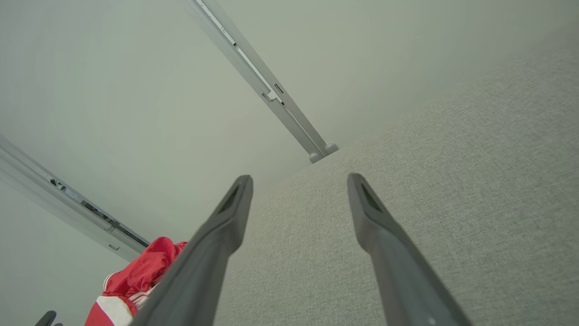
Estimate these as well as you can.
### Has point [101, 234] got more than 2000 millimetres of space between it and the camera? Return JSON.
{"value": false}

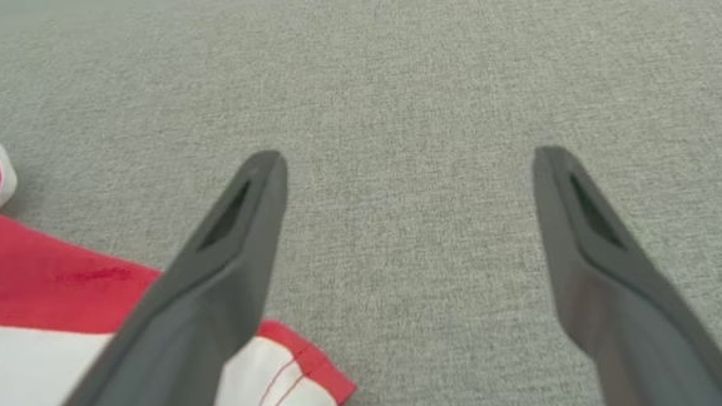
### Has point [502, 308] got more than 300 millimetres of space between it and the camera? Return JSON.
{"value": false}

